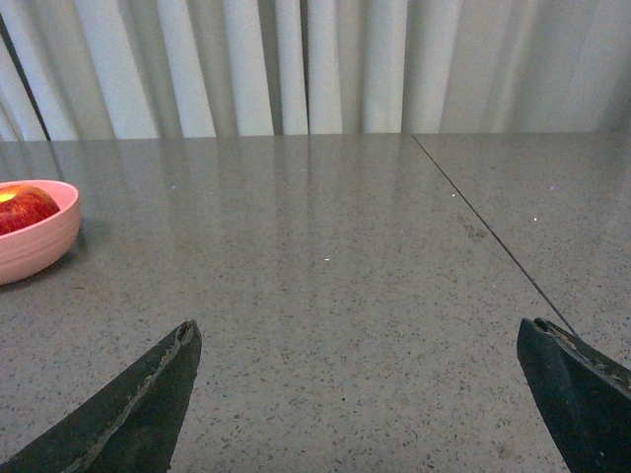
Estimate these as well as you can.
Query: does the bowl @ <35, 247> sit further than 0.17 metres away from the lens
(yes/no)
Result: yes
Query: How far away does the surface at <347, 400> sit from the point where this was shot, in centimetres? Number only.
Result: 22.6
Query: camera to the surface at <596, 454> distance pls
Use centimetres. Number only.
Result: 7.7
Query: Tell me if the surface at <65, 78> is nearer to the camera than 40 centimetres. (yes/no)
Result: no
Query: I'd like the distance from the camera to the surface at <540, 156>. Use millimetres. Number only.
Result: 608
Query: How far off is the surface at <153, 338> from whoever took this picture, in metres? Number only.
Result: 0.271
